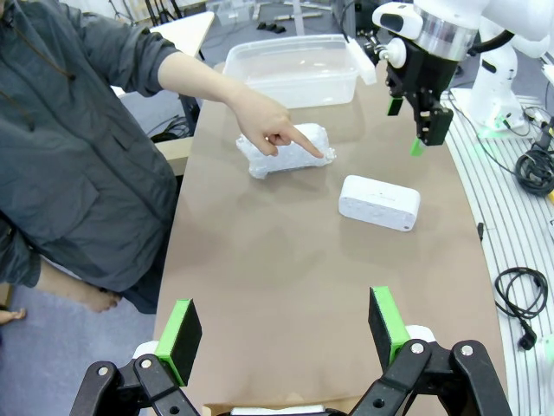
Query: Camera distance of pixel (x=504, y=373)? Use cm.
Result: About 37.2 centimeters from the camera.
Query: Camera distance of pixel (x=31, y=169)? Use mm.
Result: 379 millimeters from the camera.
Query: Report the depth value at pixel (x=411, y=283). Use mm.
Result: Estimated at 486 millimeters.
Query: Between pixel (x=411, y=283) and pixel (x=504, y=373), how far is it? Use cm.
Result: Just about 23.5 centimeters.
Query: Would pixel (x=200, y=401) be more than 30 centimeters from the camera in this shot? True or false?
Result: True.
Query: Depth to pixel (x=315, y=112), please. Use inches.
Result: Looks like 28.8 inches.
